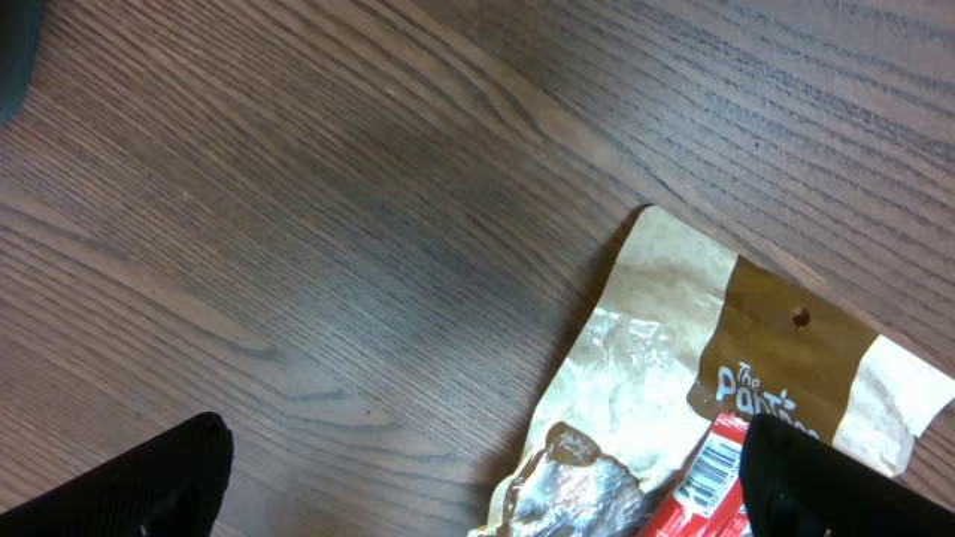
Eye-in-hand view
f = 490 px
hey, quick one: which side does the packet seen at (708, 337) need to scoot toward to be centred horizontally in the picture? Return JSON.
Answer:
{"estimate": "left"}
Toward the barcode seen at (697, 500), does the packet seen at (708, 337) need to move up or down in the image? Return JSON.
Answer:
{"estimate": "down"}
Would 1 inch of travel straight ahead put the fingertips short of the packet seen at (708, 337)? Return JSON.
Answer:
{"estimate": true}
